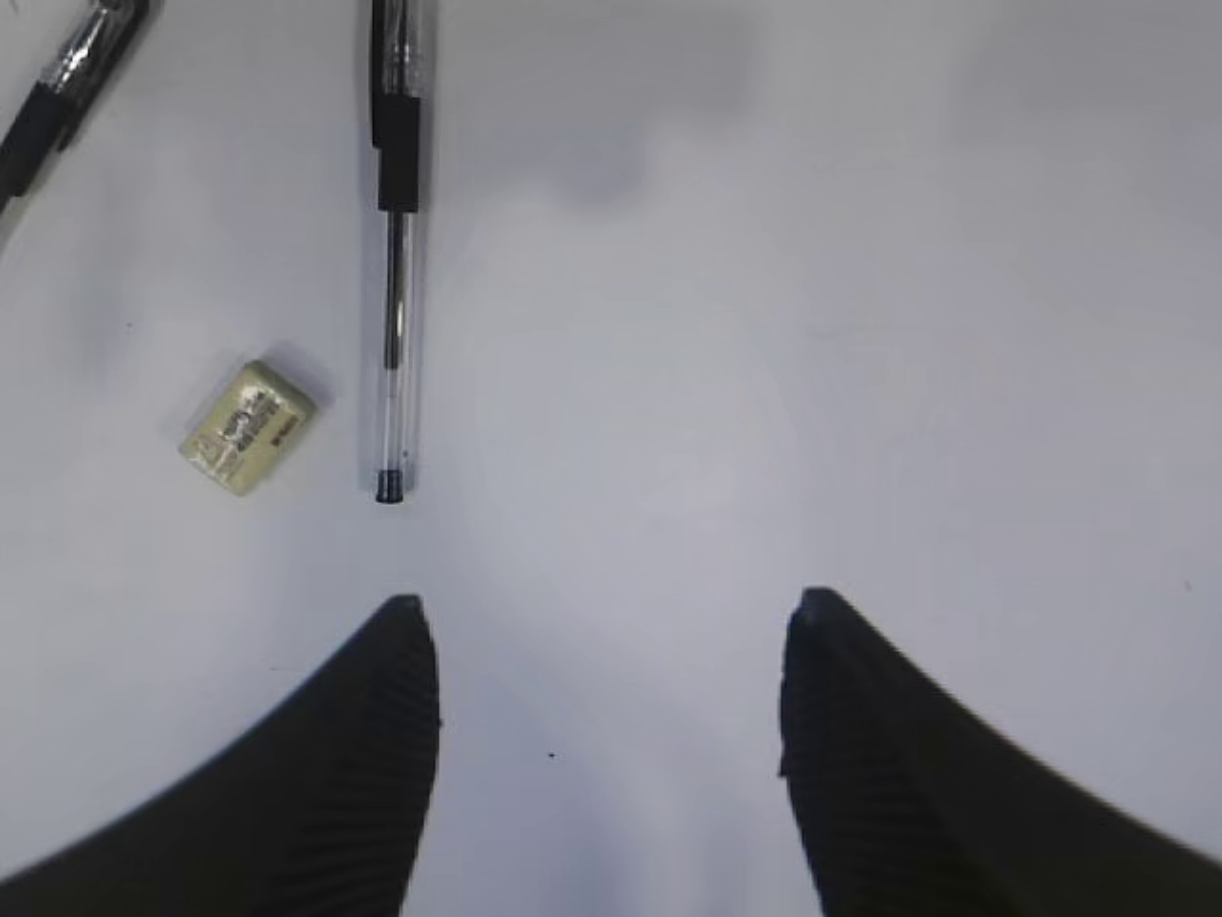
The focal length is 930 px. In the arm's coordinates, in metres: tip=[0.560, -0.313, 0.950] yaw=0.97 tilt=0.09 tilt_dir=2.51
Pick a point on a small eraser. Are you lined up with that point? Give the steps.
Small eraser: pixel (260, 415)
Spot straight below the gripper: (594, 332)
Error right in the picture: about -0.093 m
Error up in the picture: about -0.020 m
Picture right, in the arm's axes = (cos(yaw), sin(yaw)) = (cos(0.97), sin(0.97)) = (0.565, 0.825)
Picture up, in the arm's axes = (-sin(yaw), cos(yaw)) = (-0.825, 0.565)
Move = error right * picture right + error up * picture up = -0.093 * (0.565, 0.825) + (-0.020) * (-0.825, 0.565) = (-0.036, -0.088) m
Target = tip + move = (0.560, -0.313) + (-0.036, -0.088) = (0.524, -0.401) m
Length of the move = sqrt((-0.036)^2 + (-0.088)^2) = 0.095 m
Lined up (within 0.02 m)? 0.095 >= 0.02, so no
